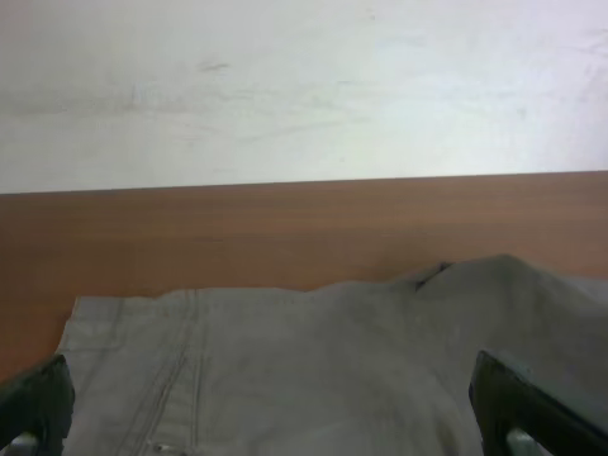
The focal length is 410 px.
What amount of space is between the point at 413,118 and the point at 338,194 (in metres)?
0.158

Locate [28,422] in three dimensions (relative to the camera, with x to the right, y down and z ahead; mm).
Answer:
(-53, 37, 74)

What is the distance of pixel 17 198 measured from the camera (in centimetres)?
56.9

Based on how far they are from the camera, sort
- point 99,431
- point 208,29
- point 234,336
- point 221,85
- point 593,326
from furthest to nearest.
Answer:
point 221,85
point 208,29
point 593,326
point 234,336
point 99,431

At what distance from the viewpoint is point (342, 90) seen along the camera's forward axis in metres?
0.582

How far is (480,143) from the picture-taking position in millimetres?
648

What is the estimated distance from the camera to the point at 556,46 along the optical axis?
0.594 m

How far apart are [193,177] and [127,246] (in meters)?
0.178

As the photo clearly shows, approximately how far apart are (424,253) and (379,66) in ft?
0.896

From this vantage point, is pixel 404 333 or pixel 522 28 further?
pixel 522 28

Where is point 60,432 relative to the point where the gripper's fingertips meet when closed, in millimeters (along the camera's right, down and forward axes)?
(-46, 11, -9)

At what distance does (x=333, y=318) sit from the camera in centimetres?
37.4

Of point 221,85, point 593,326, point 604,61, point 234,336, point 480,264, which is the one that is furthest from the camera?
point 604,61

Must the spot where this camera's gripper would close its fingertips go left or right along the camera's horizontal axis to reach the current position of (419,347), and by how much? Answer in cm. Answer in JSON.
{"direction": "right", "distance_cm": 10.3}

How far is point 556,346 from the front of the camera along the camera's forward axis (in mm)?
356

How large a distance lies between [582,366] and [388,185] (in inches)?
13.84

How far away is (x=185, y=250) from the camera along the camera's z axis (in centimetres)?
46.4

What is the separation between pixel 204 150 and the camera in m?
0.595

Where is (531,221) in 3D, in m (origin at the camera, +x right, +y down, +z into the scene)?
(0.288, -0.009, 0.542)

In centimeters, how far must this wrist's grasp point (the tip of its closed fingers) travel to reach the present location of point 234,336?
26.7

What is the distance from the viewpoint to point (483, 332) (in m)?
0.368

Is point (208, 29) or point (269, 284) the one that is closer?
point (269, 284)

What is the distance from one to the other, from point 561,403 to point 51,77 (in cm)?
63.1

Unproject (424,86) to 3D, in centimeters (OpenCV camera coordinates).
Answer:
(17.0, -20.0, 59.5)

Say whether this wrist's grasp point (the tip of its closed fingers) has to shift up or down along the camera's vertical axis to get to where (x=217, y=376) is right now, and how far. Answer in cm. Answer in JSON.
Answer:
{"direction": "down", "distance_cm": 8.1}

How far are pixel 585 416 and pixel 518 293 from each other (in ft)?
1.245

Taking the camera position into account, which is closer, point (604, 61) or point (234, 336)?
point (234, 336)
